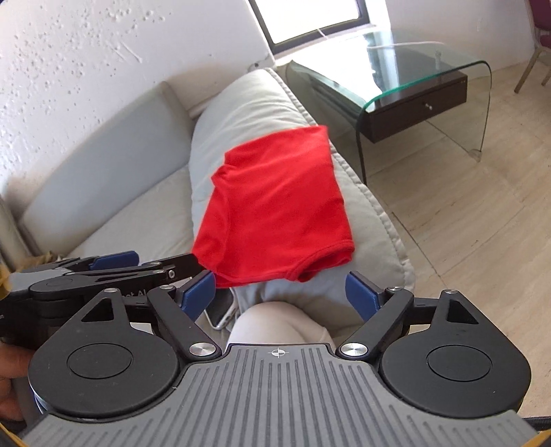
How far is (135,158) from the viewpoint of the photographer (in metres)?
0.676

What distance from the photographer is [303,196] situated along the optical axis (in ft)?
1.057

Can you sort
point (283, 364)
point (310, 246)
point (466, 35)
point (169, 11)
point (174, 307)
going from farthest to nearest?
point (466, 35), point (169, 11), point (310, 246), point (174, 307), point (283, 364)

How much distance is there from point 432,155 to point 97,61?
122.4cm

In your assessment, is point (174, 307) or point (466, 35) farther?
point (466, 35)

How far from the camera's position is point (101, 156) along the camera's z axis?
652mm

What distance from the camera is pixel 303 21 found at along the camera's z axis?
0.769 metres

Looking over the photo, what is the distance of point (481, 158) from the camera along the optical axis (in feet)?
2.441

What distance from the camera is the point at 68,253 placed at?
759mm

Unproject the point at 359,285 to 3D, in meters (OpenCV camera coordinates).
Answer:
(0.035, 0.030, 0.109)

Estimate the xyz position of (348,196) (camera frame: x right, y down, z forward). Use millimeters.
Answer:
(88, -30, 331)

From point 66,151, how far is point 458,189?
1.423m

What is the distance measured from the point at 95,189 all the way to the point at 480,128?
1.340 m

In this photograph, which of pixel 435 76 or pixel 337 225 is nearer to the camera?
pixel 337 225

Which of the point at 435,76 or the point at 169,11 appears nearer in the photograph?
the point at 435,76

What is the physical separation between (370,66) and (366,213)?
50.5cm

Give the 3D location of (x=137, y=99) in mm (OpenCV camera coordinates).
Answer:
(-444, -368, 640)

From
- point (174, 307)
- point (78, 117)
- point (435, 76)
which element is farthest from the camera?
point (78, 117)

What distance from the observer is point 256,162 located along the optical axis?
1.375 feet

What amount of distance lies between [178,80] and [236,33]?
0.242 meters

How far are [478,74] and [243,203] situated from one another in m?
0.923

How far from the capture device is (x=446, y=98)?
546 mm

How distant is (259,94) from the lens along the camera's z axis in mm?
554
